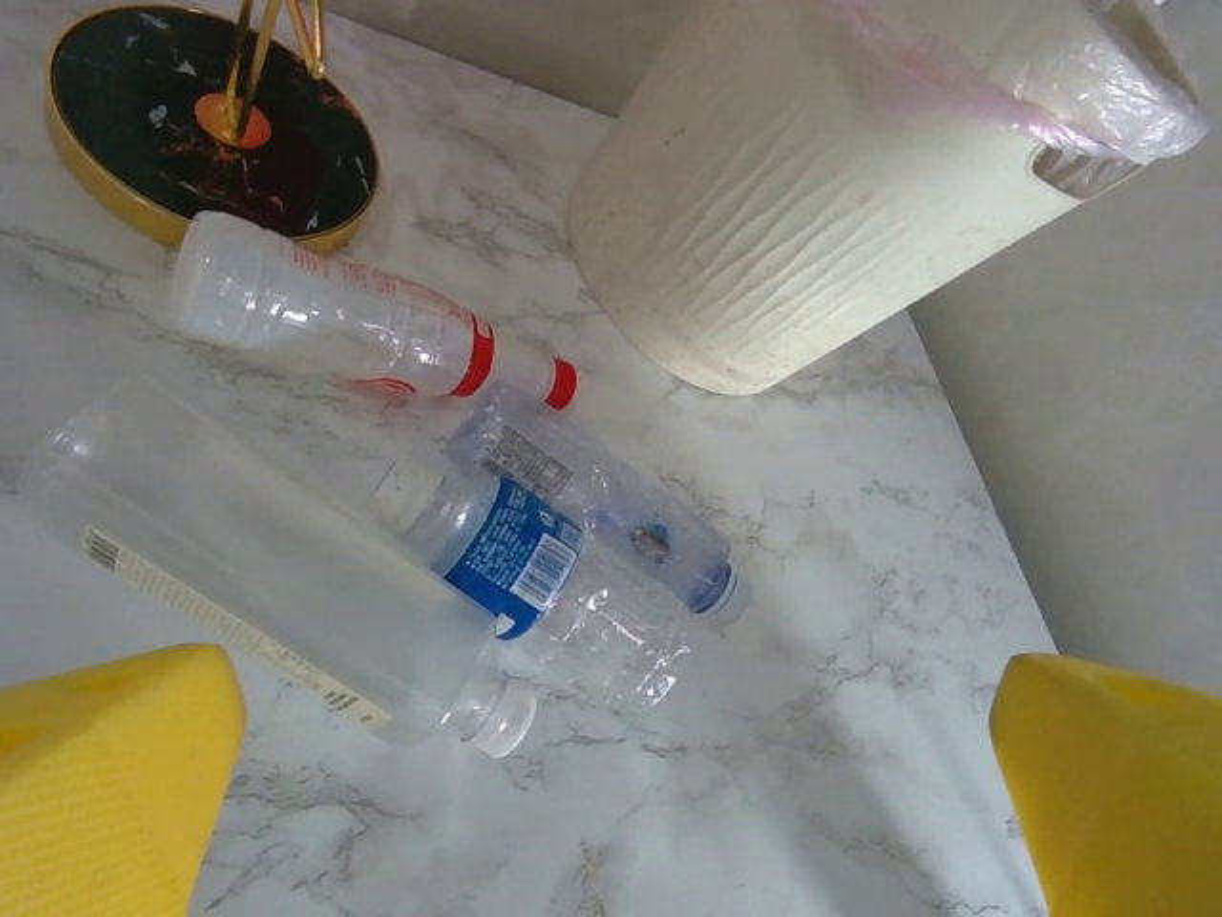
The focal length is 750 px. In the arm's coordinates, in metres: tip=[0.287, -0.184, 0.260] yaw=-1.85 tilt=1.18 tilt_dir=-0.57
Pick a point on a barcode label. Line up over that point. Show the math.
Barcode label: at (243, 639)
Going straight down, the gripper lands at: (231, 837)
Error right in the image ≈ -0.019 m
Error up in the image ≈ 0.061 m
Image right, in the arm's axes = (cos(yaw), sin(yaw)) = (cos(-1.85), sin(-1.85)) = (-0.276, -0.961)
Image up, in the arm's axes = (-sin(yaw), cos(yaw)) = (0.961, -0.276)
Move = error right * image right + error up * image up = -0.019 * (-0.276, -0.961) + 0.061 * (0.961, -0.276) = (0.064, 0.001) m
New position = tip + move = (0.287, -0.184) + (0.064, 0.001) = (0.351, -0.183) m
Distance to move = sqrt(0.064^2 + 0.001^2) = 0.064 m
Lined up already (within 0.02 m)? 0.064 >= 0.02, so no
